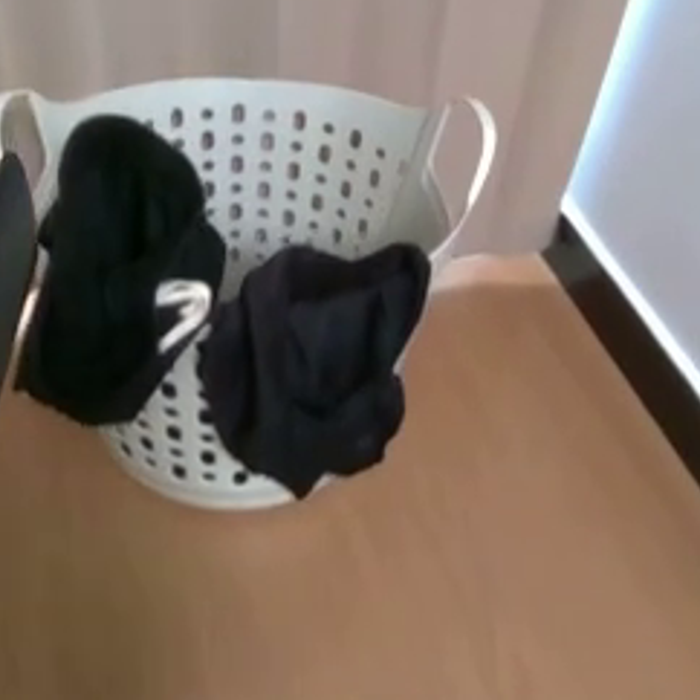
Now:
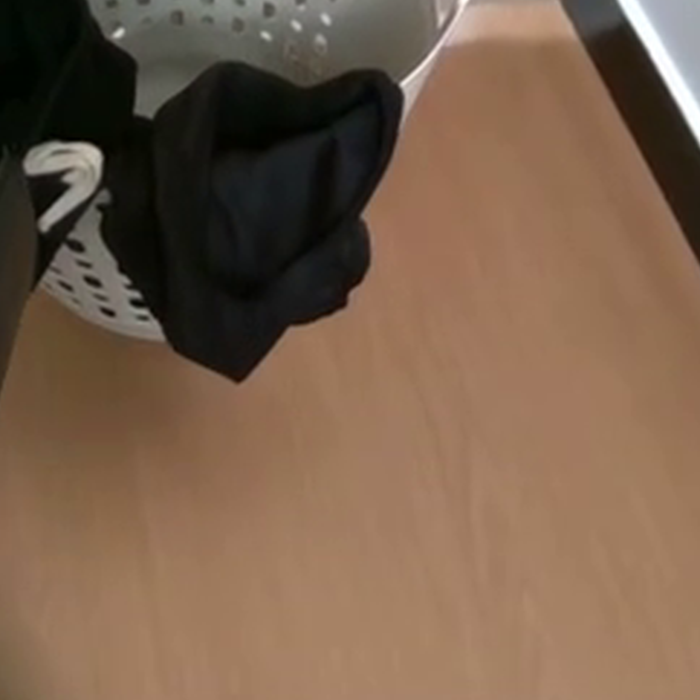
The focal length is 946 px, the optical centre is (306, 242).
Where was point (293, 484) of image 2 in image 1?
[334, 637]
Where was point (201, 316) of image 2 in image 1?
[277, 429]
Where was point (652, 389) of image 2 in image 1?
[649, 563]
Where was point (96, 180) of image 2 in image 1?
[204, 313]
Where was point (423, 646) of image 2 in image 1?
out of view
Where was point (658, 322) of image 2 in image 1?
[649, 508]
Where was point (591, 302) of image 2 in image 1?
[589, 490]
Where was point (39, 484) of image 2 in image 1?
[104, 632]
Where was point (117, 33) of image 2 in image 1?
hidden
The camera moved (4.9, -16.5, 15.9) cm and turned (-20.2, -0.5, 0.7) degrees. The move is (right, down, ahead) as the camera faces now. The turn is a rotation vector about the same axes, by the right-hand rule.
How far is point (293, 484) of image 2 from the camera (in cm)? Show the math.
In image 1: (334, 637)
Lens distortion: small
Corrected for the turn = (334, 637) rotated by (20.2, 0.5, -0.7) degrees = (342, 282)
Shift in y = 282 - 484 = -202 px
Pixels from centre = 282 - 242 = 40 px
Depth = (focal length * move down - pixels from centre * move ahead) / shift = (946 * (-16.5) - 40 * 15.9) / (-202) = (-15609 - 636) / (-202) = -16245 / (-202) = 80.4 cm
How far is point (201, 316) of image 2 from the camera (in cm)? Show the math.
In image 1: (277, 429)
Lens distortion: small
Corrected for the turn = (277, 429) rotated by (20.2, 0.5, -0.7) degrees = (286, 92)
Shift in y = 92 - 316 = -224 px
Pixels from centre = 92 - 242 = -150 px
Depth = (focal length * move down - pixels from centre * move ahead) / shift = (946 * (-16.5) - (-150) * 15.9) / (-224) = (-15609 - (-2385)) / (-224) = -13224 / (-224) = 59.0 cm
